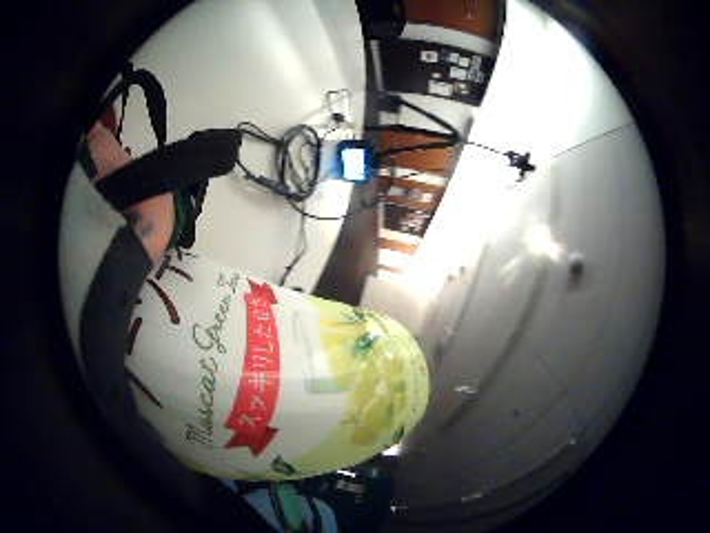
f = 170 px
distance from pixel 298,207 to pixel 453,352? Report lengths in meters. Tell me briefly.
Looks like 0.915 m.
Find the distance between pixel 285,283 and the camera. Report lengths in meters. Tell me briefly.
0.387 m.
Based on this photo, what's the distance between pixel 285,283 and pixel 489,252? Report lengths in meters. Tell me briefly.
Just about 1.014 m.
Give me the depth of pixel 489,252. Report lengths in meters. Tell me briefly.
About 0.806 m.
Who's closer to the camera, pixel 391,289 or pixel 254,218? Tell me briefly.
The nearer one is pixel 254,218.
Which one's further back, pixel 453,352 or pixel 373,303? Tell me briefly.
Pixel 373,303 sits farther back.
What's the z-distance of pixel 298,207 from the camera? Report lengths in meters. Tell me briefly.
I'd say 0.354 m.
